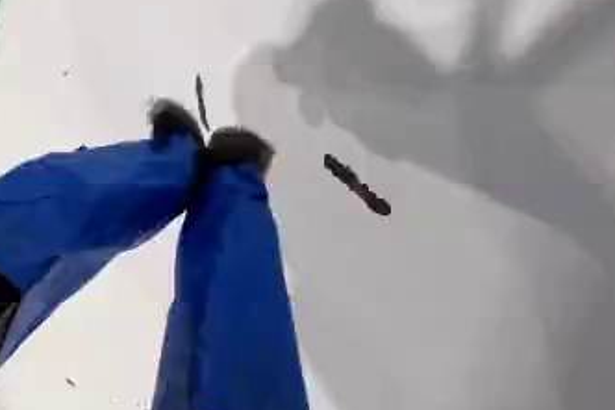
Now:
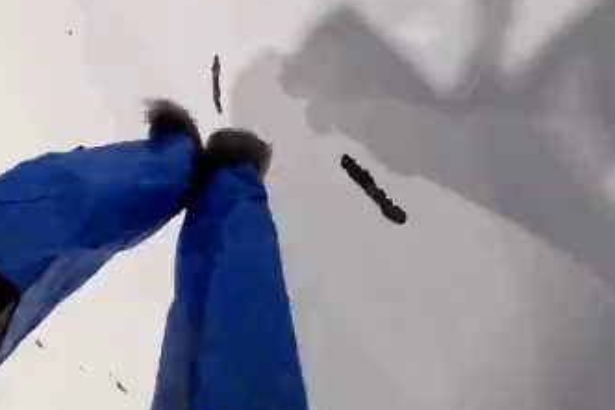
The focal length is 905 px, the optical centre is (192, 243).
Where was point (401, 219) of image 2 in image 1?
[385, 211]
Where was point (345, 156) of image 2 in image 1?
[327, 155]
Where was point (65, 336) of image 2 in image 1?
[91, 370]
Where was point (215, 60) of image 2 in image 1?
[197, 79]
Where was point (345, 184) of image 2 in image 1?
[331, 182]
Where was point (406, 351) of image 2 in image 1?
[409, 342]
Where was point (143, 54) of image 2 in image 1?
[133, 84]
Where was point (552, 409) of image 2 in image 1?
[556, 382]
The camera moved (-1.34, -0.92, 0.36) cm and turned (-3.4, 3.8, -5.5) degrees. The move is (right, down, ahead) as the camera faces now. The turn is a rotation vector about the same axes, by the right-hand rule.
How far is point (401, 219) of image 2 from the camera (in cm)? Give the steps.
Same point in image 1: (385, 211)
Lens distortion: small
With the camera's turn undone = (385, 211) rotated by (3.4, -3.8, 5.5) degrees = (328, 173)
Disparity in x = 328 - 401 = -73 px
Pixels from centre = 328 - 192 = 136 px
Depth = (focal length × move right - pixels from centre × move ahead) / disparity = (905 × (-1.34) - 136 × 0.36) / (-73) = (-1212.7 - 48.96) / (-73) = -1261.66 / (-73) = 17.3 cm
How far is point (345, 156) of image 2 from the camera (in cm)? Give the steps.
Same point in image 1: (327, 155)
Lens distortion: small
With the camera's turn undone = (327, 155) rotated by (3.4, -3.8, 5.5) degrees = (277, 112)
Disparity in x = 277 - 345 = -68 px
Pixels from centre = 277 - 192 = 85 px
Depth = (focal length × move right - pixels from centre × move ahead) / disparity = (905 × (-1.34) - 85 × 0.36) / (-68) = (-1212.7 - 30.6) / (-68) = -1243.3 / (-68) = 18.3 cm
